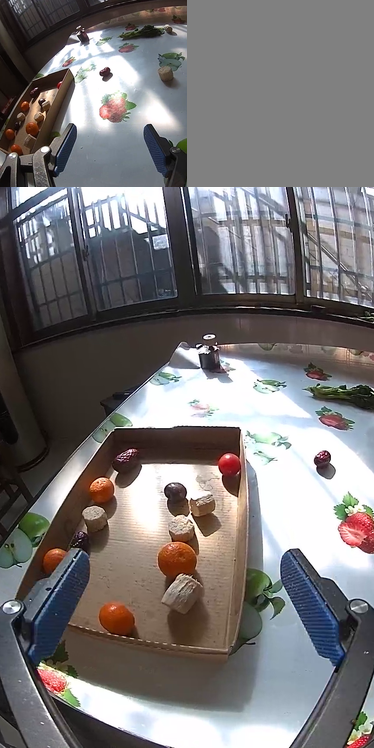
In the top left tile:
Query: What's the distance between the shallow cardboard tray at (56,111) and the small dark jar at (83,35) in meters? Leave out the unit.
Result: 0.540
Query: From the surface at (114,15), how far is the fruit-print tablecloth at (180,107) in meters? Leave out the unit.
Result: 1.273
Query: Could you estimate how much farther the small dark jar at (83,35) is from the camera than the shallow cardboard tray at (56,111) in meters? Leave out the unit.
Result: 0.374
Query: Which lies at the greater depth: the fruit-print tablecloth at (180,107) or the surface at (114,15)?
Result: surface at (114,15)
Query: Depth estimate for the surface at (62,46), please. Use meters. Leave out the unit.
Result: 1.583
